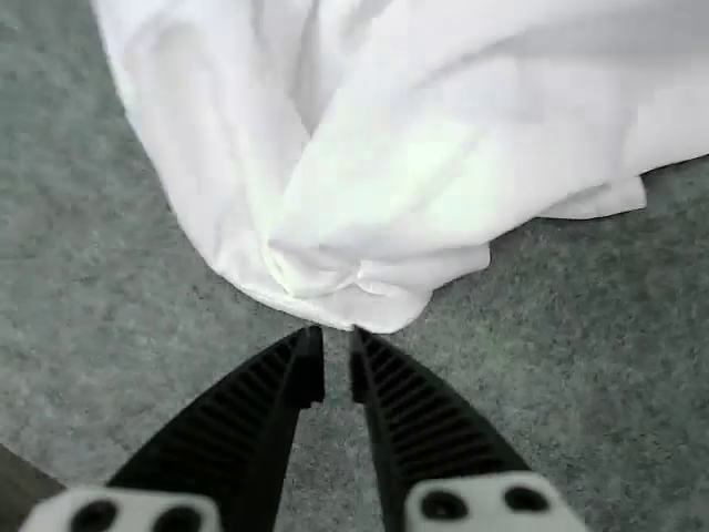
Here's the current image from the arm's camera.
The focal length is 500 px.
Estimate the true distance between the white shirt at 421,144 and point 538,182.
It's about 44 mm.
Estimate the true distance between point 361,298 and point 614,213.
It's about 104 mm.
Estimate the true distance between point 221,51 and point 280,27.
It's about 22 mm.
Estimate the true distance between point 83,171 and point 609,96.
It's about 201 mm.
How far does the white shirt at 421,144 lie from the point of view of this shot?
About 181 mm from the camera.
